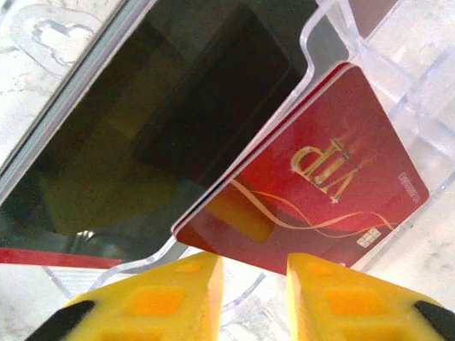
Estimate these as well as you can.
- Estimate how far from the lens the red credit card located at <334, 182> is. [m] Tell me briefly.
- Roughly 0.085m.
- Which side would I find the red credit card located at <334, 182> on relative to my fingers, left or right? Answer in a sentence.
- That's right.
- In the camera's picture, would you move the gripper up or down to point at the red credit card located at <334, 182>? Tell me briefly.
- Up in the wrist-cam view.
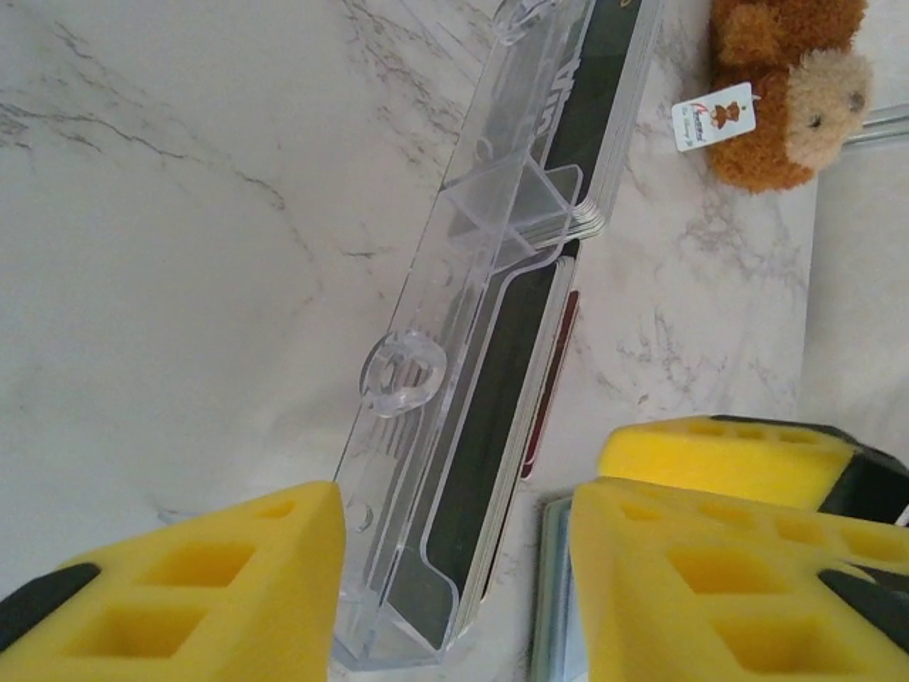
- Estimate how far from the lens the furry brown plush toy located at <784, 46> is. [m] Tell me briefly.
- Roughly 0.376m.
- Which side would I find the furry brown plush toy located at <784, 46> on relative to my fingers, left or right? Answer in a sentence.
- That's right.
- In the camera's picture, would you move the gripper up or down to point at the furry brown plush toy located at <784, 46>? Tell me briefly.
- Up in the wrist-cam view.
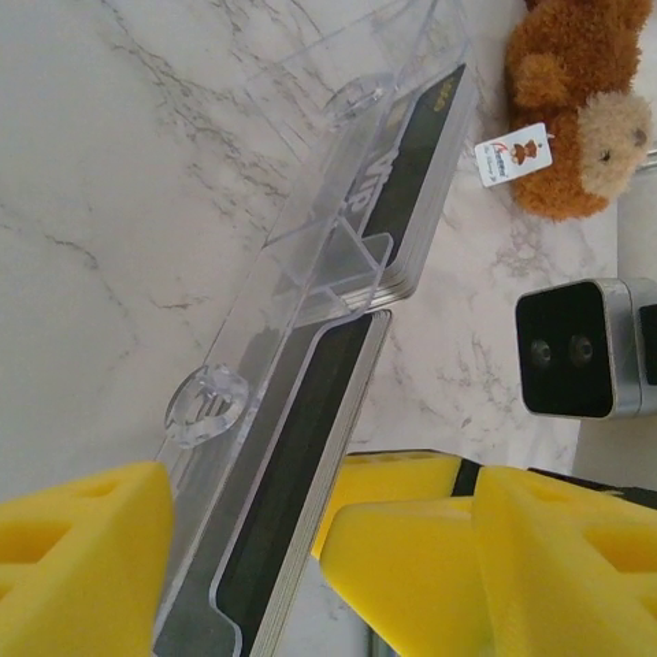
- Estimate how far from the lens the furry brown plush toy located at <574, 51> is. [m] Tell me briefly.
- Roughly 0.395m.
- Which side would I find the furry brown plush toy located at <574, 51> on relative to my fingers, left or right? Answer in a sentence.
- That's right.
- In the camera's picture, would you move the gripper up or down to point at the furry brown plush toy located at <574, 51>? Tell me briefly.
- Up in the wrist-cam view.
